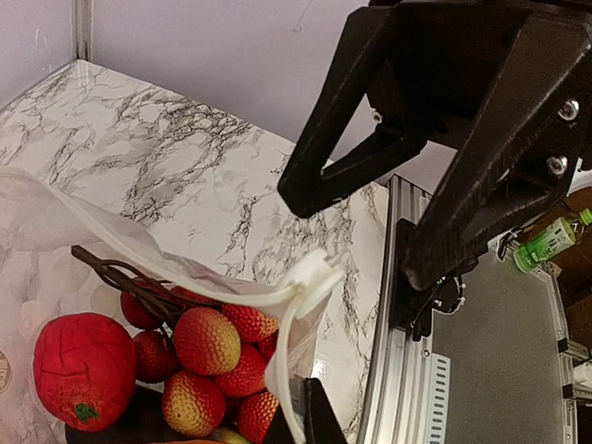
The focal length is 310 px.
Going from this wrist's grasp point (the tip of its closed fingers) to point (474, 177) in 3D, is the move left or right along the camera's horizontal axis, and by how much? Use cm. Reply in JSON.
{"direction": "right", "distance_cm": 3.5}

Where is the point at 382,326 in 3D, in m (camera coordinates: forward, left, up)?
(0.391, -0.107, -0.131)

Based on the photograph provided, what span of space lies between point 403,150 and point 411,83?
2.9cm

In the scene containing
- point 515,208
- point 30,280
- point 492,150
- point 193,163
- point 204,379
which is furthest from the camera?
point 193,163

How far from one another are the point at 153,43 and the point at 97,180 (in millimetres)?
310

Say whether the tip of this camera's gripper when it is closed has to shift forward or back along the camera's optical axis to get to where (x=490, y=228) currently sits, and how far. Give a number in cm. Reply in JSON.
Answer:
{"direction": "back", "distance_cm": 1.9}

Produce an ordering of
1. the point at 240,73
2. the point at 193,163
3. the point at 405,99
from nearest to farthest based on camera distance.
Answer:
the point at 405,99
the point at 193,163
the point at 240,73

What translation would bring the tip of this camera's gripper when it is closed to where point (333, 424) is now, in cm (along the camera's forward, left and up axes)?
(-2.8, -0.7, 0.6)

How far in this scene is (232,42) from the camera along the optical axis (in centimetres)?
45.6

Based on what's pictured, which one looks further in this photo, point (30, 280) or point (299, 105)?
point (299, 105)

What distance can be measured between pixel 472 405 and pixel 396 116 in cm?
44.8

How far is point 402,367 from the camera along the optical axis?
1.198 ft

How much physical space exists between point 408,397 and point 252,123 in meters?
0.523

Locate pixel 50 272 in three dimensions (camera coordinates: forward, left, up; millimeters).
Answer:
(271, 283, -50)

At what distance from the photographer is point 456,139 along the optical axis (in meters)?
0.120

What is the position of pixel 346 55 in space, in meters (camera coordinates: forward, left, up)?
(0.092, -0.015, 0.057)

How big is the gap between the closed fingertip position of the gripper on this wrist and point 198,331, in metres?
0.071

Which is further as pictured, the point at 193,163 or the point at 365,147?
the point at 193,163

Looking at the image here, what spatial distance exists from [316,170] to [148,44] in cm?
58.8

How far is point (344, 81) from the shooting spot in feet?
0.293

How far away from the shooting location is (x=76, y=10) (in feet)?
1.334

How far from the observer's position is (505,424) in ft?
1.186

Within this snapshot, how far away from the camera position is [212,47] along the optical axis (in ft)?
1.536

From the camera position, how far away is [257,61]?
476 mm

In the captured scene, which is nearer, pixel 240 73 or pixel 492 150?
pixel 492 150

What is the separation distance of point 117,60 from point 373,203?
59.2 centimetres

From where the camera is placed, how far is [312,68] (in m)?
0.468
